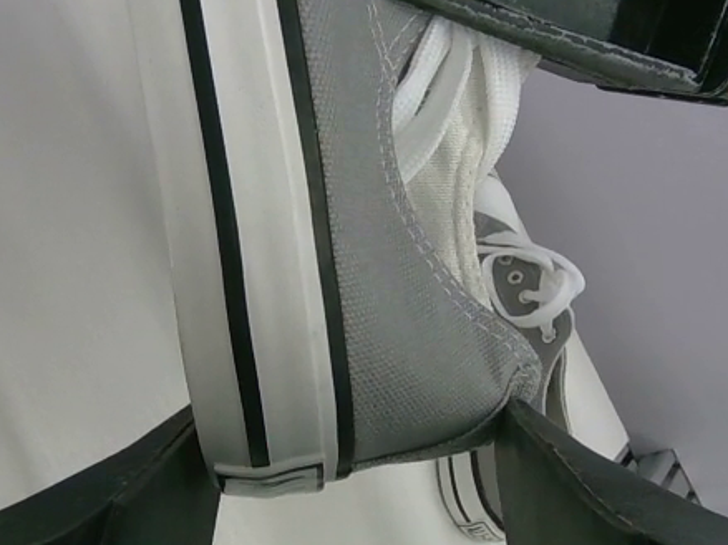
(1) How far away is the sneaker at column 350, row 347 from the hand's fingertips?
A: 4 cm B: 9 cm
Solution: A: 4 cm
